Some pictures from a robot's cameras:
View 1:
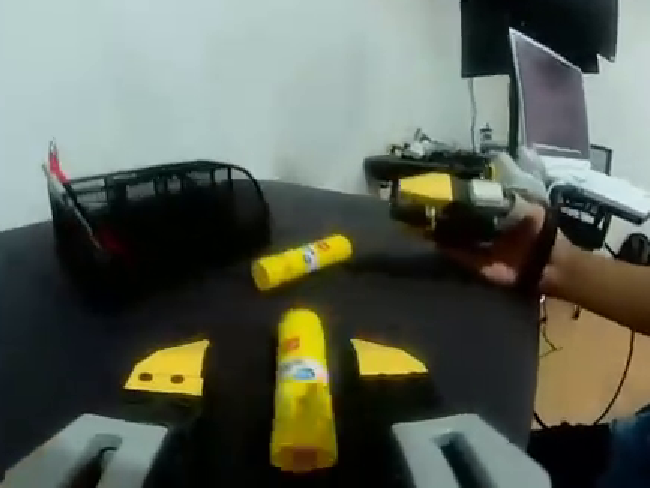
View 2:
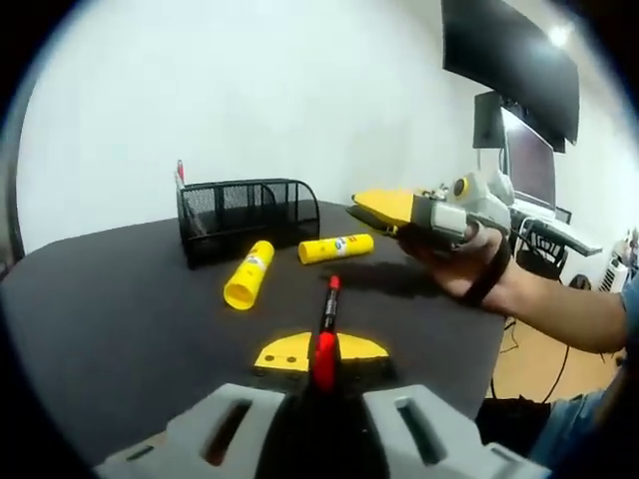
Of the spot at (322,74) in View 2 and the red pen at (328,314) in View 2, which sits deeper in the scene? Between the spot at (322,74) in View 2 and the red pen at (328,314) in View 2, the more distant from the lens is the spot at (322,74) in View 2.
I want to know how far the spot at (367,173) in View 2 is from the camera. From the look of it, the spot at (367,173) in View 2 is 100.2 cm from the camera.
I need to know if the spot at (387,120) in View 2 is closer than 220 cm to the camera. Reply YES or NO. YES
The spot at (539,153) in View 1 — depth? Looking through the camera, the spot at (539,153) in View 1 is about 46.1 cm away.
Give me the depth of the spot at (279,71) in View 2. The distance between the lens and the spot at (279,71) in View 2 is 56.8 cm.
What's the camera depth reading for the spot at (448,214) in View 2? The spot at (448,214) in View 2 lies at roughly 15.6 cm from the camera.
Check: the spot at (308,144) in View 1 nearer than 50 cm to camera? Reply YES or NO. NO
